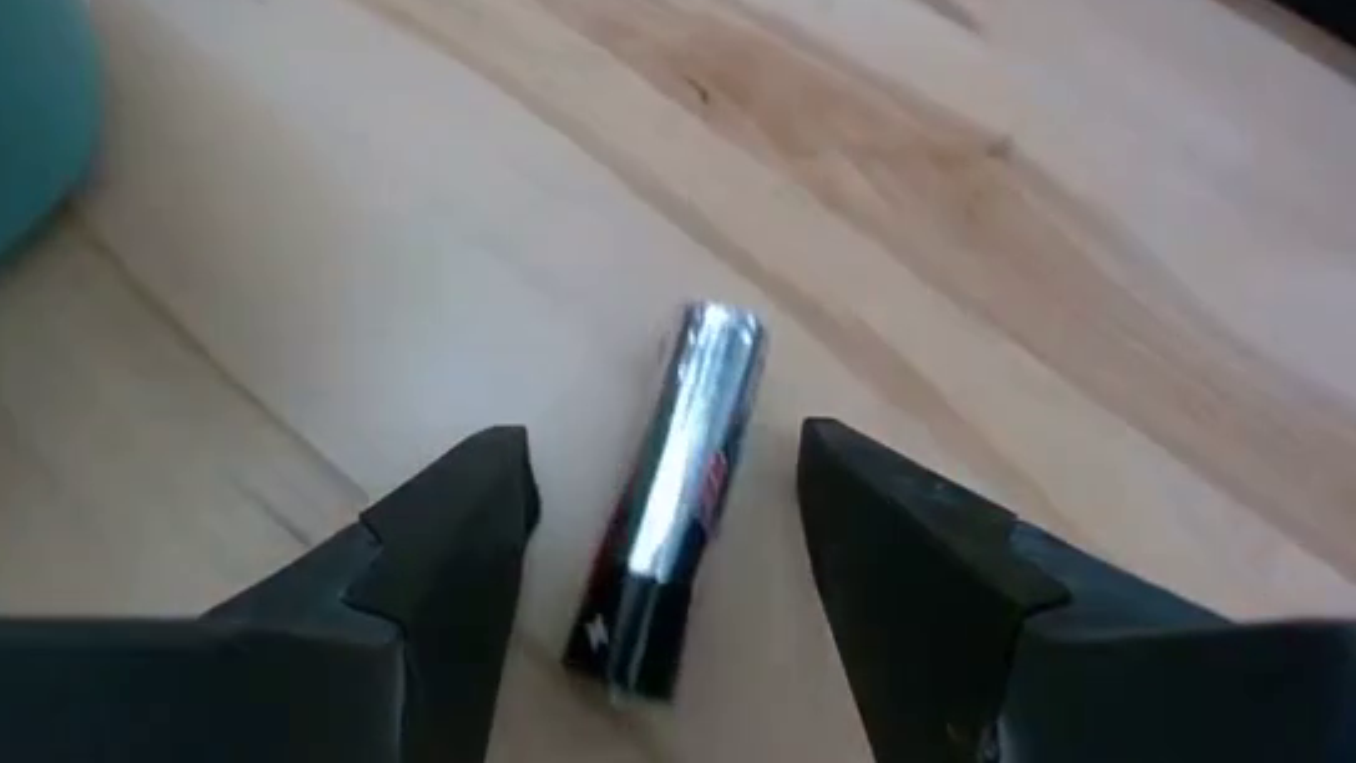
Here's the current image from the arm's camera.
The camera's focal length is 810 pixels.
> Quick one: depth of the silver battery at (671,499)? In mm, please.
102 mm
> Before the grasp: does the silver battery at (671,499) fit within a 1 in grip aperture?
yes
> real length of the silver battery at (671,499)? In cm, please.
5.1 cm
